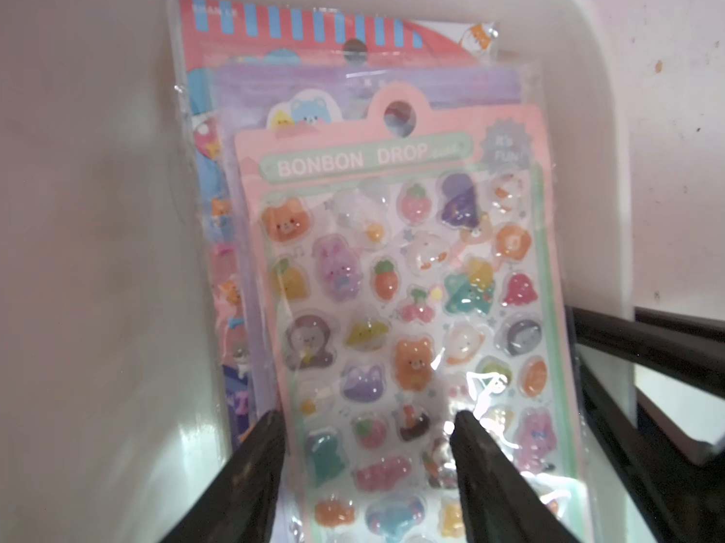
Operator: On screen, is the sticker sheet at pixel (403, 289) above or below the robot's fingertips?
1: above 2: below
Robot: 1
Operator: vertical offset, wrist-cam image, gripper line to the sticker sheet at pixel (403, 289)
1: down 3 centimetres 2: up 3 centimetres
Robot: 2
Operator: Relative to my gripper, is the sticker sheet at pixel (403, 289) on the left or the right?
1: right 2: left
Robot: 1
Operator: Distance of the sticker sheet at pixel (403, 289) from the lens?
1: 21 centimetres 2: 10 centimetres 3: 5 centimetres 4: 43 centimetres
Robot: 2
